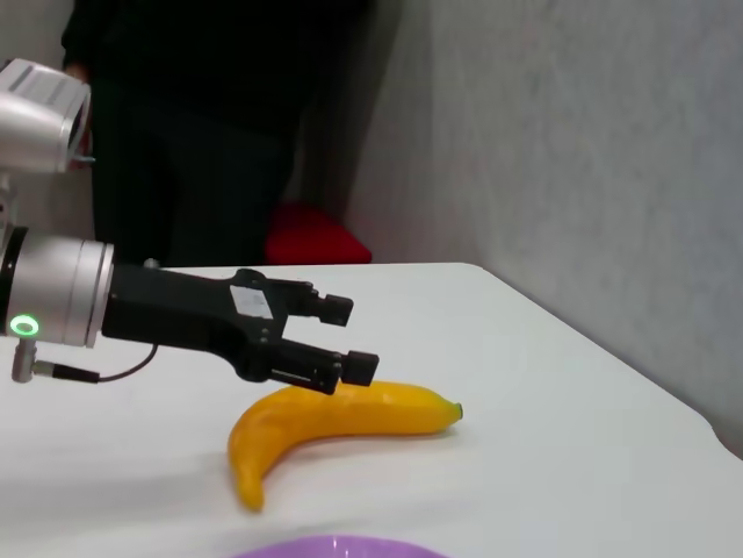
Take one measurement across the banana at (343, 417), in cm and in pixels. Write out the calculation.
Physical size ~ 15.9 cm
Edges: (231, 467), (417, 386)
Size in pixels = sqrt((417 - 231)**2 + (467 - 386)**2) = 203 px
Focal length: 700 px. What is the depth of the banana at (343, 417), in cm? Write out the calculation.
Distance = focal length * physical size / size in pixels = 700 * 15.9 / 203 = 54.8 cm
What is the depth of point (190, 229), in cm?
130.5
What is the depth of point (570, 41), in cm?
78.4
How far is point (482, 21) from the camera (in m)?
0.933
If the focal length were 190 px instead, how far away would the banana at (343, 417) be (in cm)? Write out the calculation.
Distance = focal length * physical size / size in pixels = 190 * 15.9 / 203 = 14.9 cm
